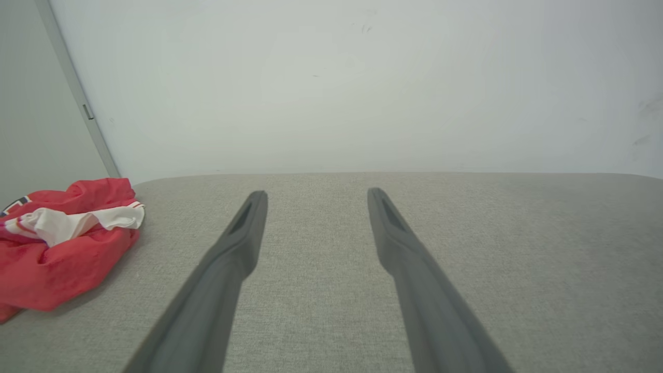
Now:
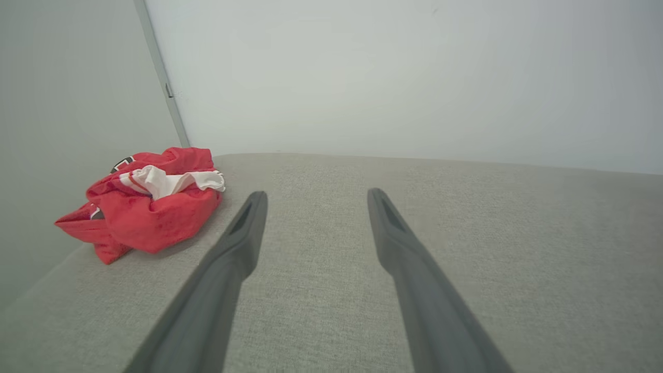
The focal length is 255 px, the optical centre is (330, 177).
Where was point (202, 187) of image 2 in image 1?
[108, 227]
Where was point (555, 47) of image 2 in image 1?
[475, 62]
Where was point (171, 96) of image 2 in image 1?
[91, 118]
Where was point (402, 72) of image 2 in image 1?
[338, 88]
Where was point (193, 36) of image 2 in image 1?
[113, 53]
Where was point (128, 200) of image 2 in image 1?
[17, 250]
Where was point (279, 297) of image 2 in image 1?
hidden
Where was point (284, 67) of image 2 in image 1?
[217, 84]
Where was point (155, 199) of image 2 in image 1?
[50, 246]
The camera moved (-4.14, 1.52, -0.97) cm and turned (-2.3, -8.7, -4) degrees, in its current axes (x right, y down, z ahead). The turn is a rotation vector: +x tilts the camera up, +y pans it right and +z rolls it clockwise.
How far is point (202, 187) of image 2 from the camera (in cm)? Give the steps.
In image 1: (108, 227)
Lens distortion: too large to triangulate
Estimated depth ~ 30.8 cm
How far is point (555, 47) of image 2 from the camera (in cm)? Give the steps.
In image 1: (475, 62)
Lens distortion: too large to triangulate
Estimated depth ~ 49.1 cm
